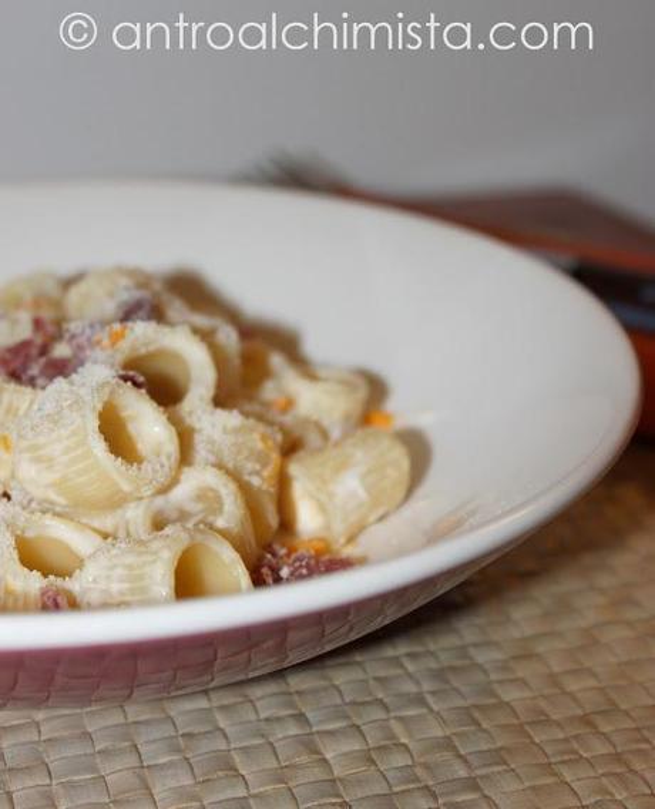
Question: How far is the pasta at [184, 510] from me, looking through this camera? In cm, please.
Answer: I'd estimate 29.9 centimeters.

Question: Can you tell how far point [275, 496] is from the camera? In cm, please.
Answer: Maybe 31.8 centimeters.

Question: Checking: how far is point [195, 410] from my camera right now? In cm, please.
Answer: It's roughly 31.5 centimeters from the lens.

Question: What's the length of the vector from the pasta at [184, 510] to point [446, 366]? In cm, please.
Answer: Roughly 7.5 centimeters.

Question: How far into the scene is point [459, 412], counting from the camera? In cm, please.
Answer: 34.5 centimeters, roughly.

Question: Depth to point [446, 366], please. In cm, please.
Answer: It's 35.8 centimeters away.

